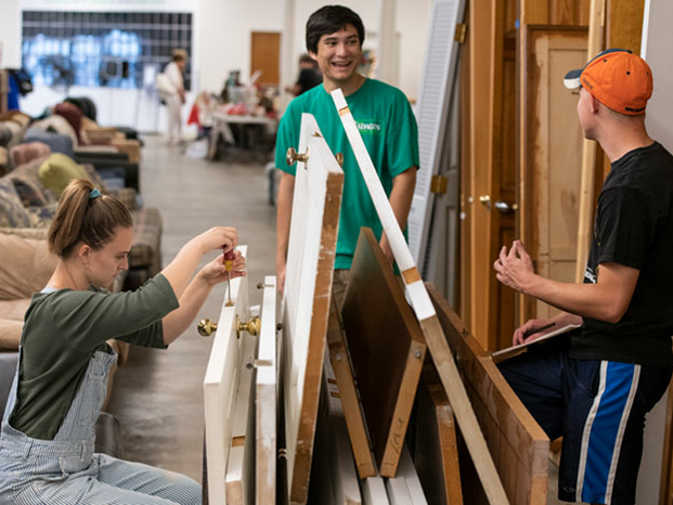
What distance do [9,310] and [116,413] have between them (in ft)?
2.56

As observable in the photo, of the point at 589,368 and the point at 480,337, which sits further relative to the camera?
the point at 480,337

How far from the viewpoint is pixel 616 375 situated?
2127 millimetres

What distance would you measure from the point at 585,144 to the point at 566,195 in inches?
23.7

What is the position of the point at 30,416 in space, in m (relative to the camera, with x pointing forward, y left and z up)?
(2.08, 0.76, -0.41)

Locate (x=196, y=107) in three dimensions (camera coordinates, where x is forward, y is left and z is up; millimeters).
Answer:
(20177, 3349, 3466)

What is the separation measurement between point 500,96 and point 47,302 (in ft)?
9.06

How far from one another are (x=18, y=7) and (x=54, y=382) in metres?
23.4

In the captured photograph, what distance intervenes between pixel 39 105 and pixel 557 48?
72.1 feet

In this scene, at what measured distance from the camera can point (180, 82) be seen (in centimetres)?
2025

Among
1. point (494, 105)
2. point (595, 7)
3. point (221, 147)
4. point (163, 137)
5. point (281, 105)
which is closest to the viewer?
point (595, 7)

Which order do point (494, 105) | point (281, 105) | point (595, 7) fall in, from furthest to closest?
point (281, 105), point (494, 105), point (595, 7)

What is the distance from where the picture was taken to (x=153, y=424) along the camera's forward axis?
4.29 meters

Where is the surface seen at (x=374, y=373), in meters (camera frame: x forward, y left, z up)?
(1.93, -0.09, -0.28)

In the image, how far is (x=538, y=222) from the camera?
11.5 ft

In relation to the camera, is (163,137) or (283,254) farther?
(163,137)

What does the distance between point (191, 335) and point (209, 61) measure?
1759cm

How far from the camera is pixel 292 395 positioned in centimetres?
172

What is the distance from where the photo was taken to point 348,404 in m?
1.71

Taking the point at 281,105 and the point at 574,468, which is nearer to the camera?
the point at 574,468

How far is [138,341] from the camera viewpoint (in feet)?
7.65

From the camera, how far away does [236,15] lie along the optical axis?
2232 cm

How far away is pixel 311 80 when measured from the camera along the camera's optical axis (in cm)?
1346
